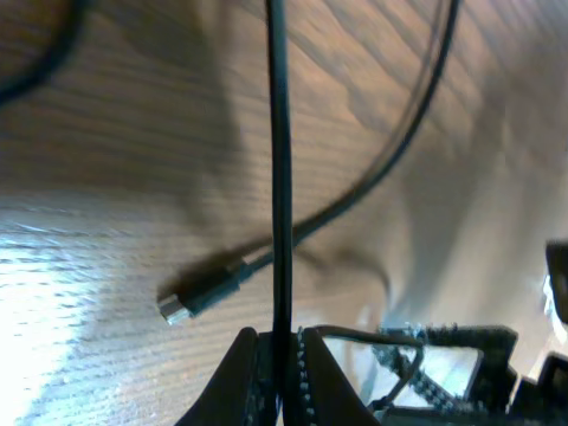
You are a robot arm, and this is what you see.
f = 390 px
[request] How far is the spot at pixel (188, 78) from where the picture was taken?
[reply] About 3.9 in from the camera.
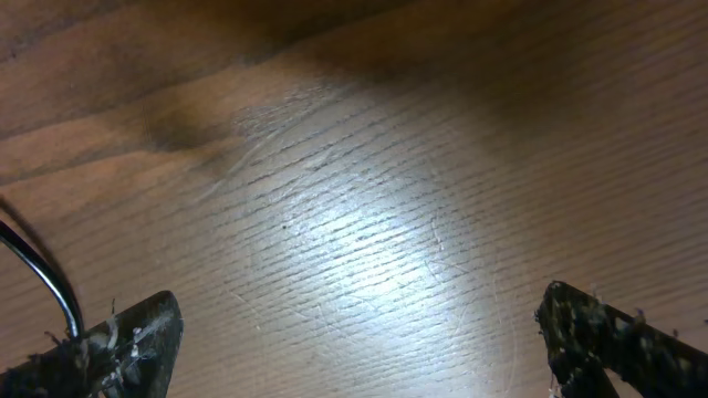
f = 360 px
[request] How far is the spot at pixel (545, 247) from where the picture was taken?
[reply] About 5.7 in from the camera.
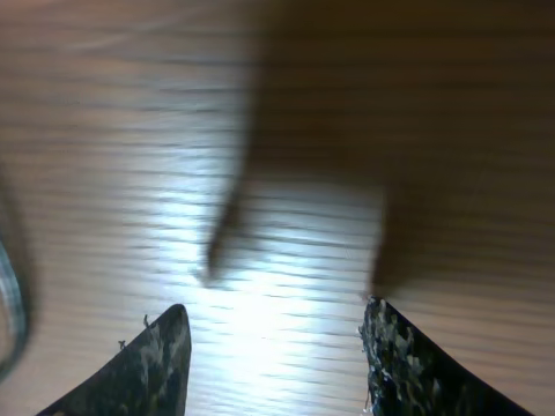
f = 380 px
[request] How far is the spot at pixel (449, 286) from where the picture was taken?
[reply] About 3.9 in from the camera.
